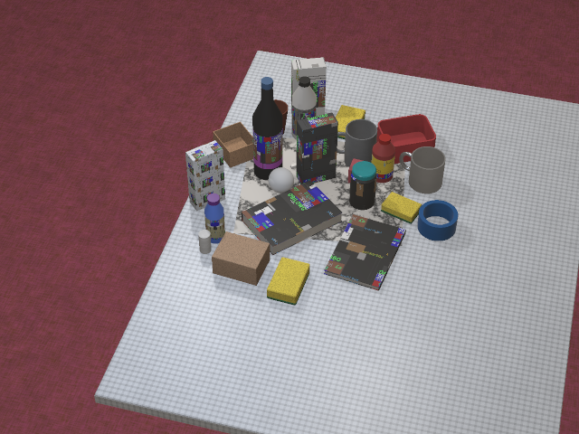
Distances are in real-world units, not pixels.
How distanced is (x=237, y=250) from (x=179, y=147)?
163.0 cm

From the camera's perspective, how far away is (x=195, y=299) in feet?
8.68

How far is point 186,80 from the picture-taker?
14.861 feet

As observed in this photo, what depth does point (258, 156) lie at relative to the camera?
9.463 ft

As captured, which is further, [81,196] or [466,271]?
[81,196]

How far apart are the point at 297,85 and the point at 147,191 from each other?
48.14 inches

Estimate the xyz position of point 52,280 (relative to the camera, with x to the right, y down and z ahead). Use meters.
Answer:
(-0.795, 0.214, 3.773)

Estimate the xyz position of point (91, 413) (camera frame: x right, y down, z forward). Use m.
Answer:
(-0.599, 0.596, 3.399)

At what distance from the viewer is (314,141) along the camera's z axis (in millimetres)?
2818

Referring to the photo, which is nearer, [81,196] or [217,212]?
[217,212]

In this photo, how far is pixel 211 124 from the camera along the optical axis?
433.9cm

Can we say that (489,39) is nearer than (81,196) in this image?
No

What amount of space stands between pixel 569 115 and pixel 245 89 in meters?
0.91

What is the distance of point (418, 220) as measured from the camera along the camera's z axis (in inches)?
110.02

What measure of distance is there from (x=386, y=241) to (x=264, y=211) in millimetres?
315

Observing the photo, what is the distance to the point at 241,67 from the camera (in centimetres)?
458.9

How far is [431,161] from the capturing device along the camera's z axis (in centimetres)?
292.8
